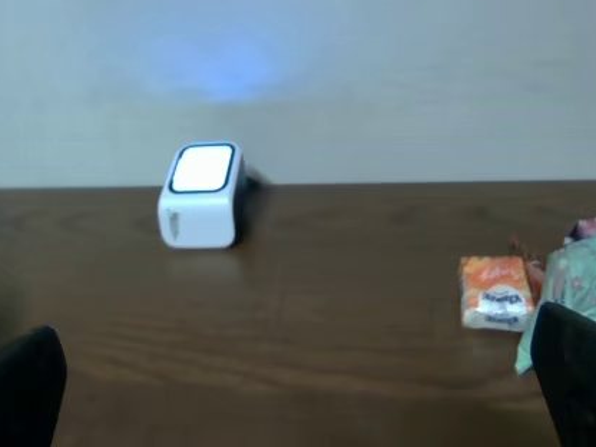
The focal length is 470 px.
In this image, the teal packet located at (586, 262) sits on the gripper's right.
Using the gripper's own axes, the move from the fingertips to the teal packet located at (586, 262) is 232 mm right, 131 mm down and 231 mm forward.
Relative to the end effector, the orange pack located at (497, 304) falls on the right.
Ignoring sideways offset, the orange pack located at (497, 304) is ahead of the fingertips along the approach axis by 232 mm.
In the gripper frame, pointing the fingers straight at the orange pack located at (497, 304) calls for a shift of 171 mm right and 171 mm down.
